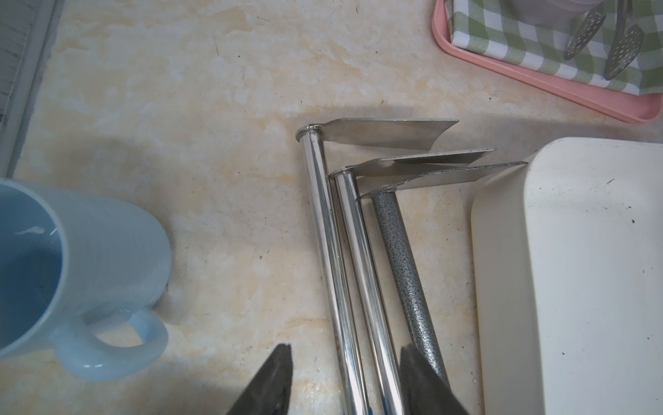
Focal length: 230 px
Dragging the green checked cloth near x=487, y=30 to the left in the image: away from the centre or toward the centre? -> toward the centre
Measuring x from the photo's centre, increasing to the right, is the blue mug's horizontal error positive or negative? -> negative
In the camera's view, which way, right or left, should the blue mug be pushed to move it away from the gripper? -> left
